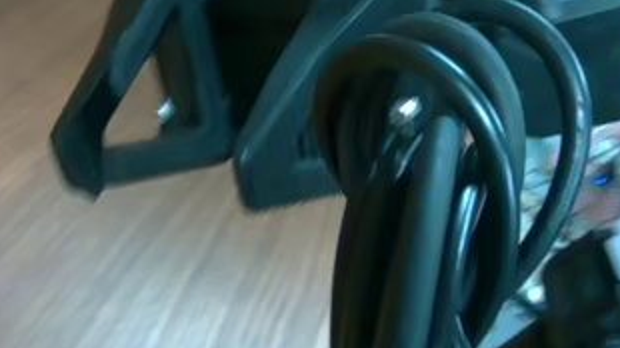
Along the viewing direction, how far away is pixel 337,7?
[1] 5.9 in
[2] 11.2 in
[1] 5.9 in

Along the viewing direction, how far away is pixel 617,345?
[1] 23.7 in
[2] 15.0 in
[2] 15.0 in

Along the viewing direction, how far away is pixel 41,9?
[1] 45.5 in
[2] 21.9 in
[2] 21.9 in

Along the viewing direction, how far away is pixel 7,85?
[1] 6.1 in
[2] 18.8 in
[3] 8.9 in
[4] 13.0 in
[2] 18.8 in

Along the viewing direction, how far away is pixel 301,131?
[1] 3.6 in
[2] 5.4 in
[2] 5.4 in

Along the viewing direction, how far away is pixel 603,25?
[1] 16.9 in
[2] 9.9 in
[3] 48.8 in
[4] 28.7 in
[2] 9.9 in

